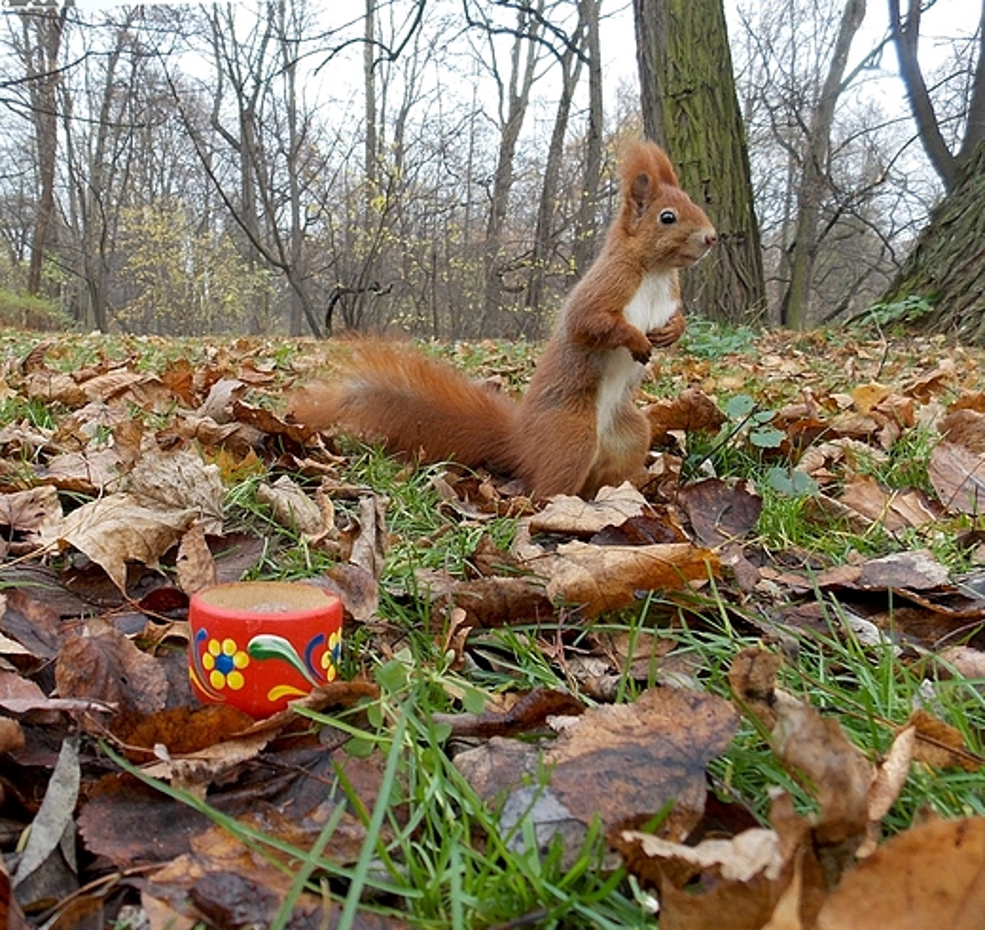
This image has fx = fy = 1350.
Give me the direct distance from the red squirrel at column 569, row 372 to the painted wooden cup at column 262, row 643. In meters, please.
0.334

How broad is the red squirrel (meters)?
0.080

The painted wooden cup at column 262, row 643: how wide (meters)?
0.050

What depth does the camera see the painted wooden cup at column 262, row 643 at (meters)?
0.424

How far away does the red squirrel sit from the point where this was shot (meters)?
0.720

